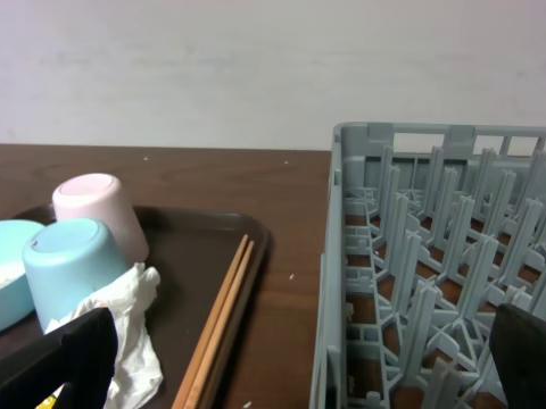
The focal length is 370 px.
Where along the depth axis is point 246,122, counting from the camera? Measure in millimetres. A rough figure will do. Leave out the unit.
598

nearer the camera? point 385,347 or point 382,203
point 385,347

Under 460 millimeters from the camera, point 15,245?
yes

Out of point 200,33 and point 393,328, which one is the farther away?
point 200,33

